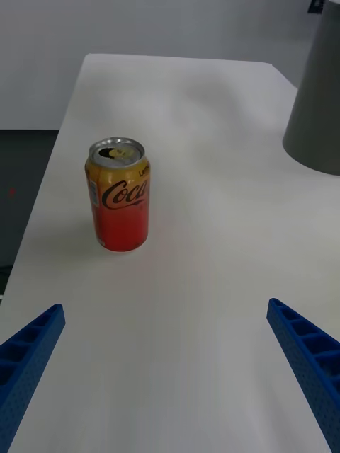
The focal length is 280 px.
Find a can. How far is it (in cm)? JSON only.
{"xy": [118, 178], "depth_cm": 26.0}
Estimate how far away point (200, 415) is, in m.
0.229
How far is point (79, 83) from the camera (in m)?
0.714
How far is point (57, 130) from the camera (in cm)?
205.8
